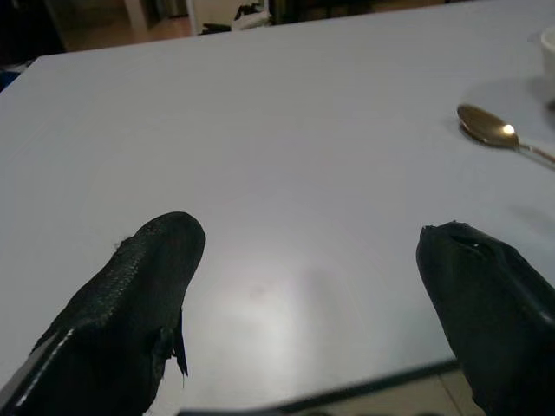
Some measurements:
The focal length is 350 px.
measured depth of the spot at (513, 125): 31.2 cm
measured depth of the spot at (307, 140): 31.5 cm
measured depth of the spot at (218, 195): 26.5 cm
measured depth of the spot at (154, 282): 7.2 cm
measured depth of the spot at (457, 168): 26.9 cm
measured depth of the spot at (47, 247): 23.7 cm
